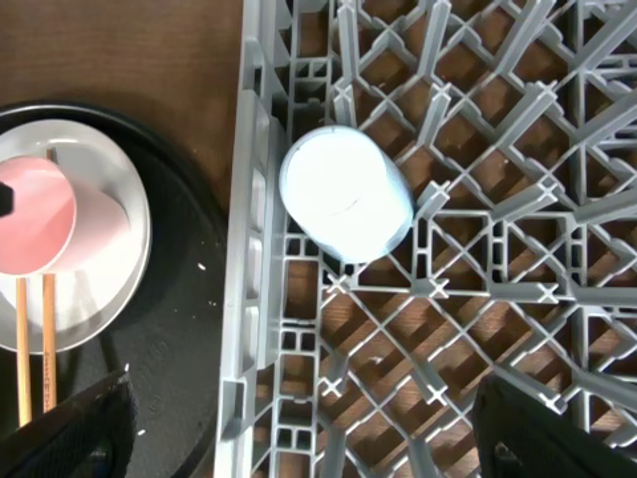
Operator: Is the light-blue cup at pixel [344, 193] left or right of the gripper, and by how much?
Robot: Right 0.023m
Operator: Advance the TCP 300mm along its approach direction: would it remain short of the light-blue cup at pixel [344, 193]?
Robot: No
